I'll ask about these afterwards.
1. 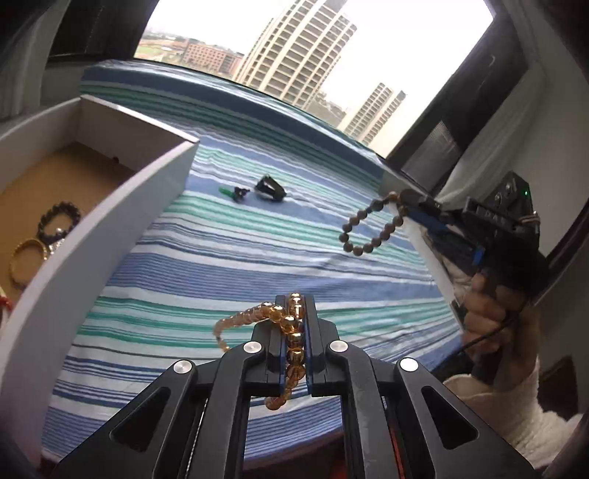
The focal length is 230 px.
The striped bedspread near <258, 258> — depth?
Roughly 34.2 cm from the viewpoint.
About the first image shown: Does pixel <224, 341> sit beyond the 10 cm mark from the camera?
Yes.
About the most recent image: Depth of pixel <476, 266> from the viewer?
About 19.4 cm.
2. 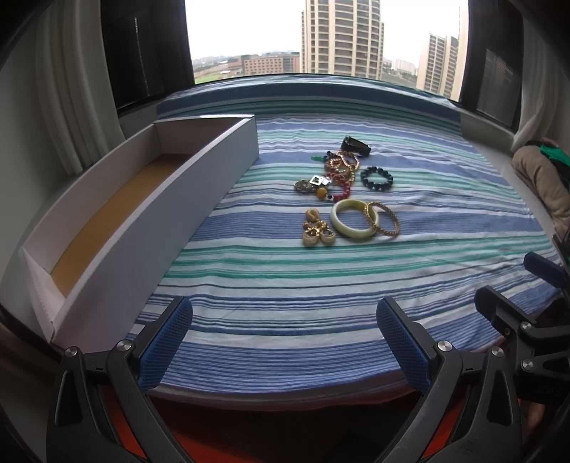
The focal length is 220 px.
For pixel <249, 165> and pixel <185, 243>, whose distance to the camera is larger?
It's pixel <249, 165>.
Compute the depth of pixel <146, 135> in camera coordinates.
About 42.6 cm from the camera.
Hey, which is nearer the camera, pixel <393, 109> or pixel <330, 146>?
That's pixel <330, 146>.
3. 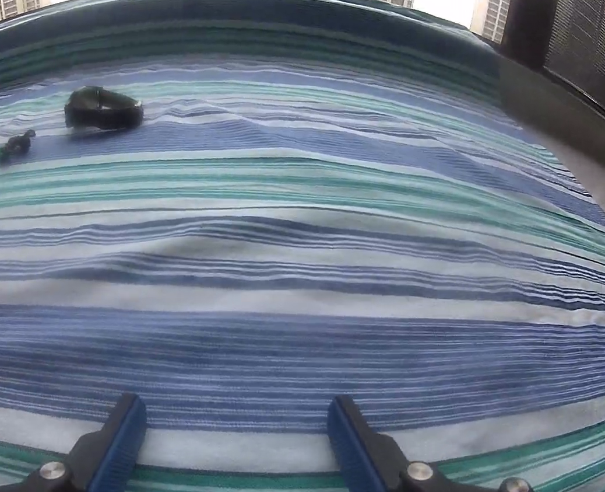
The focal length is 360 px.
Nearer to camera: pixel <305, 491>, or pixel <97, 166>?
It's pixel <305, 491>.
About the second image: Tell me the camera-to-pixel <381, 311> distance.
Looks like 9.9 cm.
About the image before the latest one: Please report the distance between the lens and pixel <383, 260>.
It's roughly 26.9 cm from the lens.
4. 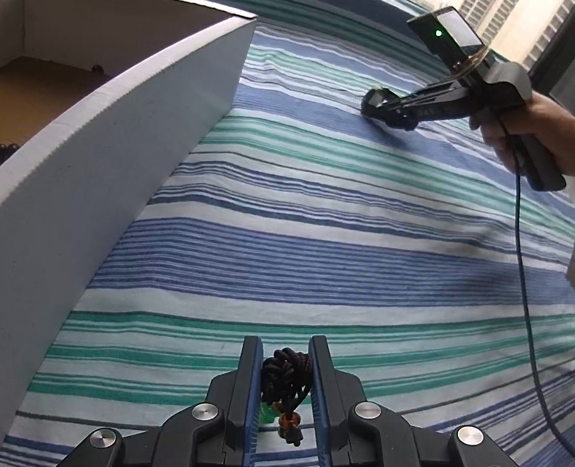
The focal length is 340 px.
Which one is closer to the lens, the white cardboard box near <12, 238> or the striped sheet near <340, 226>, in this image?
That would be the white cardboard box.
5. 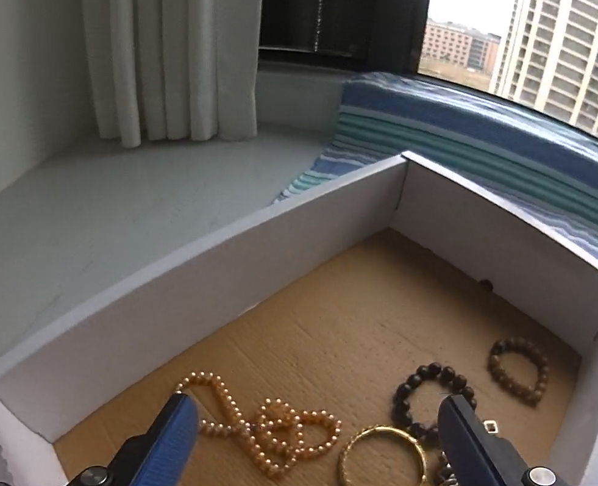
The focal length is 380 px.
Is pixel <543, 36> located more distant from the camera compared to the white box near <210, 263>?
Yes.
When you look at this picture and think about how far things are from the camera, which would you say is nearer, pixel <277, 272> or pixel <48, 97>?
Closer: pixel <277, 272>
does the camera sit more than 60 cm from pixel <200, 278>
No.
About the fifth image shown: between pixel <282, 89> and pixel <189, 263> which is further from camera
Farther: pixel <282, 89>
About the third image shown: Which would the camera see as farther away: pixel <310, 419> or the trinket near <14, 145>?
Farther: the trinket near <14, 145>
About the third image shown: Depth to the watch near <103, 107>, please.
Looks like 25.7 cm.
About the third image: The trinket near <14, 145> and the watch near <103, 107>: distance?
Roughly 8.5 cm in a straight line.
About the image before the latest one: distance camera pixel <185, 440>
Somewhere near 6.0 cm.
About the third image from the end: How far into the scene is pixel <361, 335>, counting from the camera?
That's 14.3 cm.
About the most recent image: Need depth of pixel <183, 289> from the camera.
Looks like 26.4 cm.
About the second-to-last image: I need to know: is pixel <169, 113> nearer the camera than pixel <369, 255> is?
Yes.
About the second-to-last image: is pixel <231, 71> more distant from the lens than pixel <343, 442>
Yes.
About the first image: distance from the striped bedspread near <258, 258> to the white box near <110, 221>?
roughly 22.0 cm
